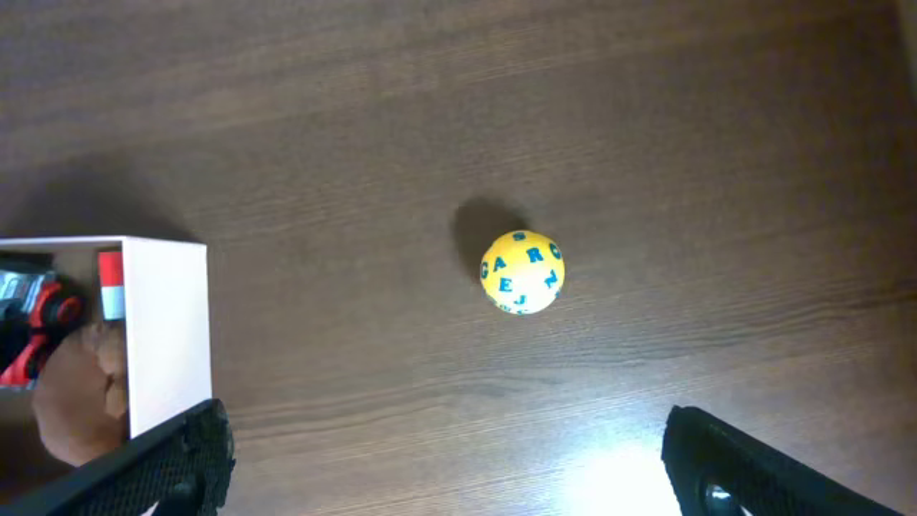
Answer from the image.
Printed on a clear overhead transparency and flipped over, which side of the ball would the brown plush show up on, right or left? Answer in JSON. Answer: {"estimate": "right"}
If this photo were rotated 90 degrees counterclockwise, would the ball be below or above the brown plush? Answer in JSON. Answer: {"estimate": "above"}
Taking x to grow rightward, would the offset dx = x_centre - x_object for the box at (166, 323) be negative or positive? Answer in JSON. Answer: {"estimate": "positive"}
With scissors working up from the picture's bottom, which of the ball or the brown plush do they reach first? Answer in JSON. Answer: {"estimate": "the brown plush"}
